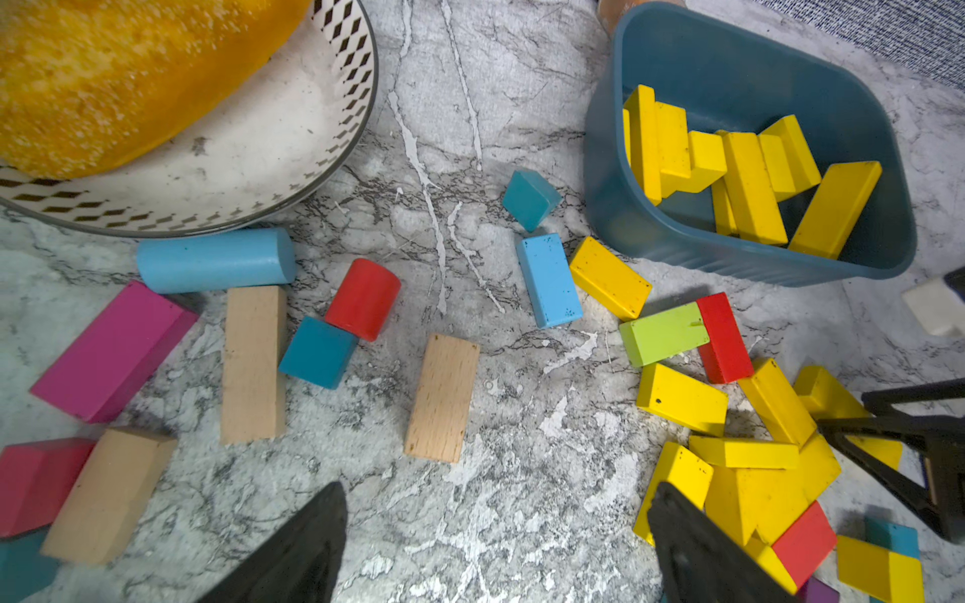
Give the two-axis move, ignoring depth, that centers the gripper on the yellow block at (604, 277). Right: 76 millimeters; up: 1 millimeter
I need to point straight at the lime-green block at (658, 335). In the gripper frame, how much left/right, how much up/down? Right: 113 millimeters; down: 32 millimeters
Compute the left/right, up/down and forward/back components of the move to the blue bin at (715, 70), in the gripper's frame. Right: 173 millimeters; up: 124 millimeters; forward: 250 millimeters
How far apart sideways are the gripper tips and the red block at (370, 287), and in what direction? Left: 66 millimeters
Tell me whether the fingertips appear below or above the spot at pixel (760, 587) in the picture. Above
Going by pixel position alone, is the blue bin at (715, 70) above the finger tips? Yes
